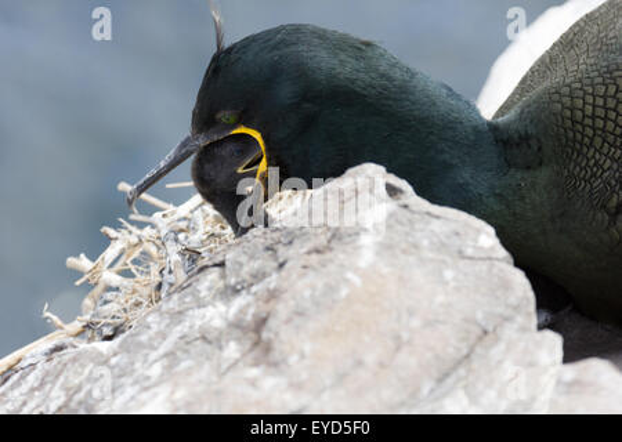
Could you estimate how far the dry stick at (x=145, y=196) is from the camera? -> Around 69.7 centimetres.
